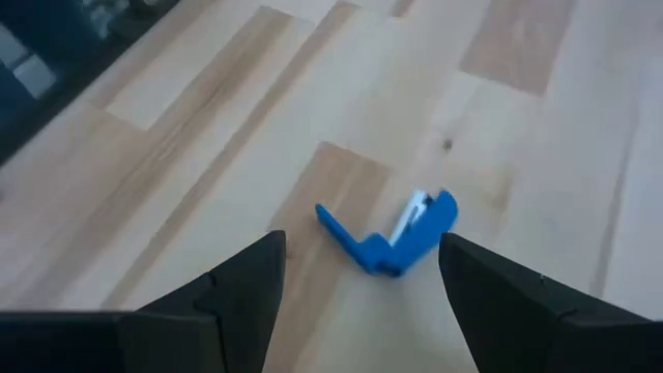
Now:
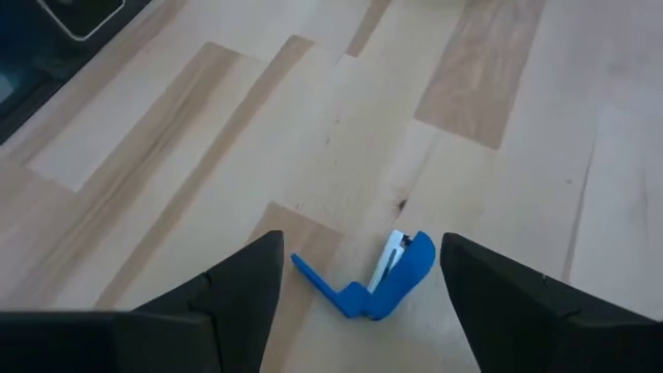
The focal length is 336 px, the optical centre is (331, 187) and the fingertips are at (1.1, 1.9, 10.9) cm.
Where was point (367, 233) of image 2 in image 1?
[412, 173]
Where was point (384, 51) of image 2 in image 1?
[428, 11]
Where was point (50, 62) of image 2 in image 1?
[123, 23]
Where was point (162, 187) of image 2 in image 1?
[219, 132]
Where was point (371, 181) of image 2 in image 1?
[418, 124]
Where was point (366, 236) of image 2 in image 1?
[408, 178]
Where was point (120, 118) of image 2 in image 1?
[183, 71]
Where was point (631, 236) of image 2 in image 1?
out of view
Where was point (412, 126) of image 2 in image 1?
[457, 77]
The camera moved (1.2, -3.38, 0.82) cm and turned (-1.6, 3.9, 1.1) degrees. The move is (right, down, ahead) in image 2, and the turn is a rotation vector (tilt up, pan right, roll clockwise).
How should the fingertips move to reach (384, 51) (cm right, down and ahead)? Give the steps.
In image 1: (428, 11)
Lens distortion: small
With the camera's turn undone = (428, 11) rotated by (1.6, -3.9, -1.1) degrees = (401, 0)
Parallax in y = 0 − 51 = -51 px
Pixels from centre = 0 − 187 = -187 px
Depth = (focal length × move down − pixels from centre × move ahead) ÷ parallax = (336 × (-3.38) − (-187) × 0.82) ÷ (-51) = (-1135.68 − (-153.34)) ÷ (-51) = -982.34 ÷ (-51) = 19.3 cm
Right of the camera = (x − centre x) × depth ÷ focal length = (384 − 331) × 19.3 ÷ 336 = 3.0 cm
Down from the camera = (y − centre y) × depth ÷ focal length = (51 − 187) × 19.3 ÷ 336 = -7.8 cm
From the fingertips = (right, down, depth) − fingertips = (3.0, -7.8, 19.3) − (1.1, 1.9, 10.9) = (1.9, -9.7, 8.4) cm
Is that point where the fingertips would close? no
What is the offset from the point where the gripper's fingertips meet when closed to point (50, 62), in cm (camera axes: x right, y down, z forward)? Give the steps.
In image 1: (123, 23)
Lens distortion: small
With the camera's turn undone = (123, 23) rotated by (1.6, -3.9, -1.1) degrees = (83, 8)
Parallax in y = 8 − 62 = -54 px
Pixels from centre = 8 − 187 = -179 px
Depth = (focal length × move down − pixels from centre × move ahead) ÷ parallax = (336 × (-3.38) − (-179) × 0.82) ÷ (-54) = (-1135.68 − (-146.78)) ÷ (-54) = -988.9 ÷ (-54) = 18.3 cm
Right of the camera ≈ -15.5 cm
Down from the camera ≈ -6.9 cm
From the fingertips = (right, down, depth) − fingertips = (-15.5, -6.9, 18.3) − (1.1, 1.9, 10.9) = (-16.6, -8.8, 7.4) cm
Is that point where the fingertips would close? no
